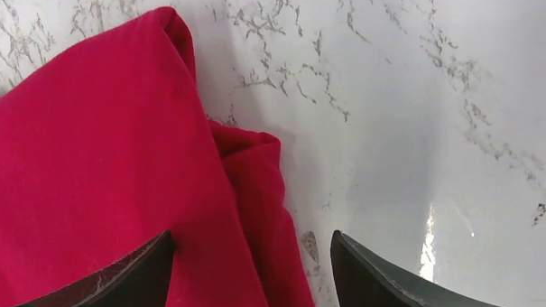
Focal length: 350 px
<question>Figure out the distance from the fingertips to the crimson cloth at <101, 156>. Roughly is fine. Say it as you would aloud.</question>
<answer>eight centimetres</answer>
